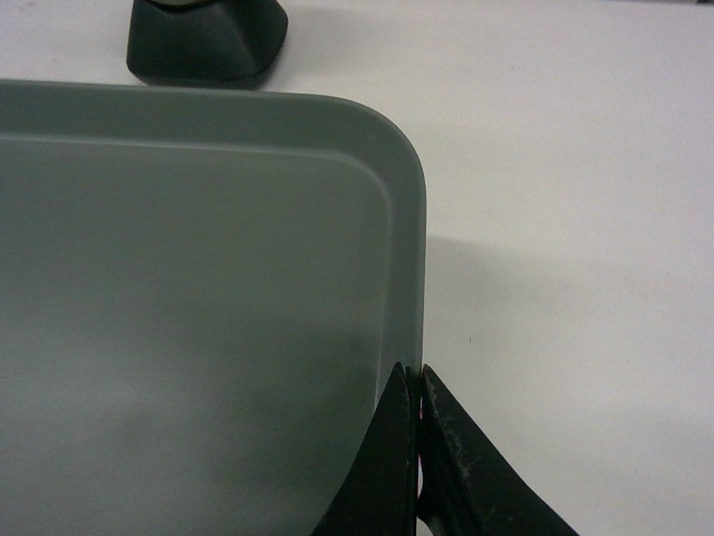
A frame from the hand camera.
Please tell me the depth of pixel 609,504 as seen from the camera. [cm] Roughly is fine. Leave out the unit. 16
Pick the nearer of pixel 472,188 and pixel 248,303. pixel 248,303
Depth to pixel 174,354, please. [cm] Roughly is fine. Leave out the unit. 11
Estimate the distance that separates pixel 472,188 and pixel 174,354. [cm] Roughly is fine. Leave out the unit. 17
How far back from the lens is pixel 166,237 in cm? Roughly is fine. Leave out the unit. 13
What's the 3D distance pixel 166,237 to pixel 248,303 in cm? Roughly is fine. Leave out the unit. 3
